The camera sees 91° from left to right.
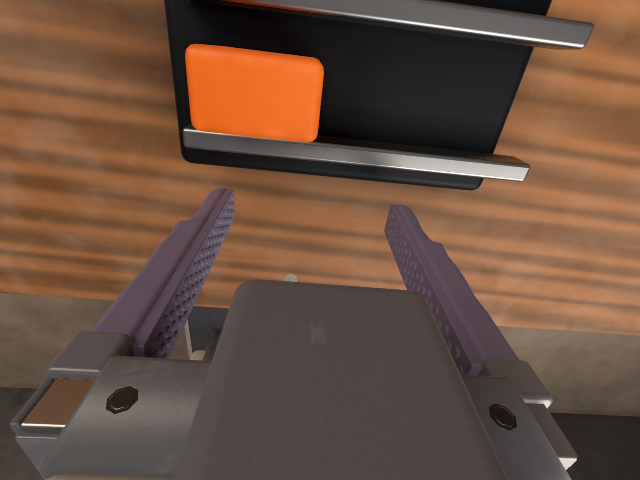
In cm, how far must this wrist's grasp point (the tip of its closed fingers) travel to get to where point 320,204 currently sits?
7.6

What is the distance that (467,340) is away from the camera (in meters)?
0.09

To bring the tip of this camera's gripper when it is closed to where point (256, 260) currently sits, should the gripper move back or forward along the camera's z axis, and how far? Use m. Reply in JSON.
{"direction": "forward", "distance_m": 0.100}

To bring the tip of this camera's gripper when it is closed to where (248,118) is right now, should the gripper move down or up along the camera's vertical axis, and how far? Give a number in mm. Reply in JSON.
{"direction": "up", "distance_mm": 31}

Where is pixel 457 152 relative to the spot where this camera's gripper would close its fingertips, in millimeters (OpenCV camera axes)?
(79, -32, 4)

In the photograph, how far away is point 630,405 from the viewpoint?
1.74 meters

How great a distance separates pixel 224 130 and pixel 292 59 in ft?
0.12

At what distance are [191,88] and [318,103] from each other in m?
0.05

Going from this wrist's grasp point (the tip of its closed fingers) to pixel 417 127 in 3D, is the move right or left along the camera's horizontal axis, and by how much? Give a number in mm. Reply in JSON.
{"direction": "right", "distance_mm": 57}

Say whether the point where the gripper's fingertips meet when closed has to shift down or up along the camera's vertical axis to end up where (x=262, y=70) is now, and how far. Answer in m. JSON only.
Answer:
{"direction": "up", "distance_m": 0.045}

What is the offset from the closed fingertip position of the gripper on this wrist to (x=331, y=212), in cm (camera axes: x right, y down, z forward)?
(1.3, -0.6, 7.9)

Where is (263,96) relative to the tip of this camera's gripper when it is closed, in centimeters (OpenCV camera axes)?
(-1.7, -3.8, -5.1)

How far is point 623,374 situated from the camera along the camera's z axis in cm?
160.0

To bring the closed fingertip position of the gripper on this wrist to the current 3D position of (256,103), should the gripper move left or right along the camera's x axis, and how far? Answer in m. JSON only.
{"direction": "left", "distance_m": 0.019}

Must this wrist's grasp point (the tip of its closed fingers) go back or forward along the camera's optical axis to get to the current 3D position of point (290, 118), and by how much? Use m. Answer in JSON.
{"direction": "back", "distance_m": 0.047}

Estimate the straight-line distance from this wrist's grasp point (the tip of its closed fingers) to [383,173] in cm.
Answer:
5.0

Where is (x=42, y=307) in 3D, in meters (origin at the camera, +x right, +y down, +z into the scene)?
(-1.141, 0.278, 1.300)

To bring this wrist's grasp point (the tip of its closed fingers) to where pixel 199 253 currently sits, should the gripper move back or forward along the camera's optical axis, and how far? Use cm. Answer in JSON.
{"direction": "back", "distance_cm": 5.6}

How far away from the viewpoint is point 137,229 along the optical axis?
25.1cm

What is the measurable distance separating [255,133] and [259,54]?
27mm
